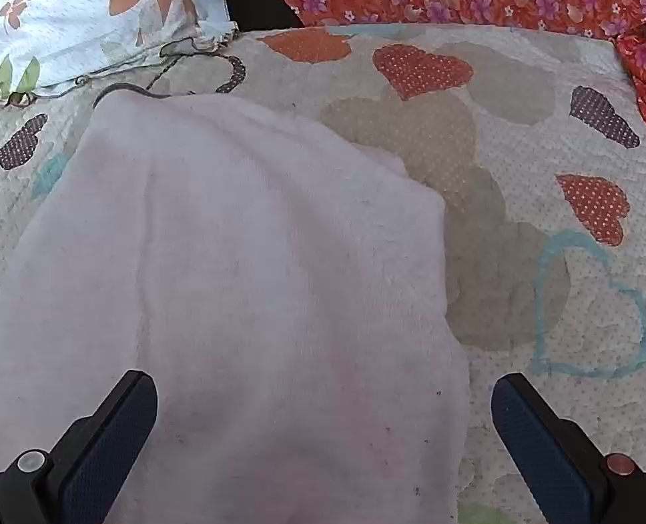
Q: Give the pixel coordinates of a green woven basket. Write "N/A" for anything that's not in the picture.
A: N/A
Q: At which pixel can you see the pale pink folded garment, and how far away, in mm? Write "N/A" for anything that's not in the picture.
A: (249, 325), 150mm
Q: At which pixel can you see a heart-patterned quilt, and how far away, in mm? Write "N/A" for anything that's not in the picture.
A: (582, 171), 246mm
